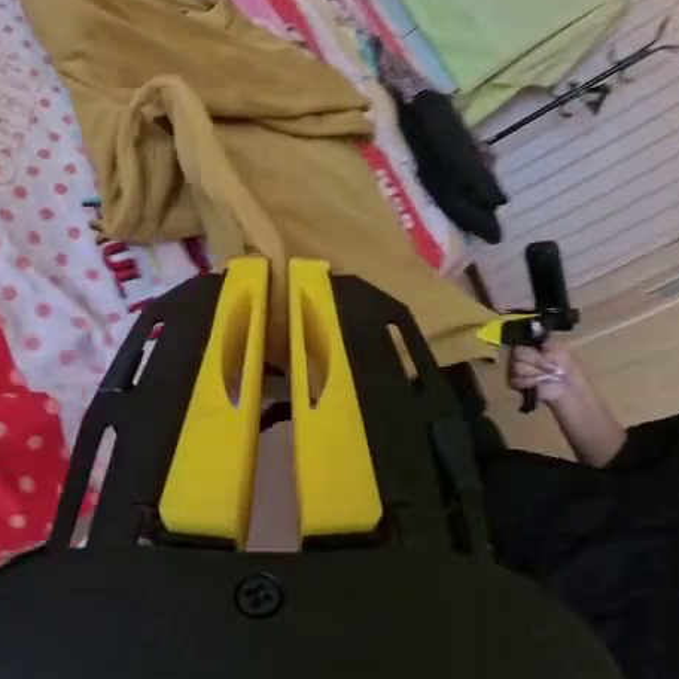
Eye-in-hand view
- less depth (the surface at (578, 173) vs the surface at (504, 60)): the surface at (504, 60)
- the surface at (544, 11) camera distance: 1.67 m
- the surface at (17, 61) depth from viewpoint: 0.20 m
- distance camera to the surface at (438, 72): 1.96 m
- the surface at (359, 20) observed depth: 0.94 m
